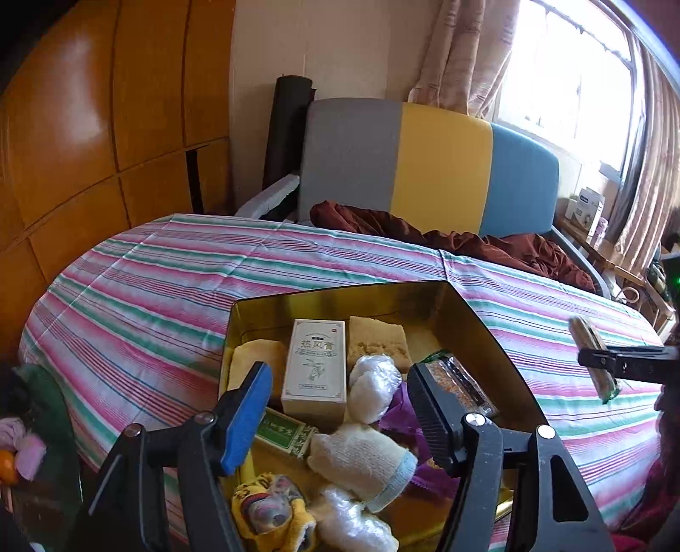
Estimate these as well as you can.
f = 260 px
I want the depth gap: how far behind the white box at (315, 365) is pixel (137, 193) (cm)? 45.0 centimeters
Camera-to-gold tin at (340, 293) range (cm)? 31.1 centimeters
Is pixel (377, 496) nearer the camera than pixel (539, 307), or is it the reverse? pixel (377, 496)
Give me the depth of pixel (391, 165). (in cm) 89.5 centimeters
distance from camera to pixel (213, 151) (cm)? 102.8 centimeters
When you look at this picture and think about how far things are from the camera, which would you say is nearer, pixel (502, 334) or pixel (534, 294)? pixel (502, 334)
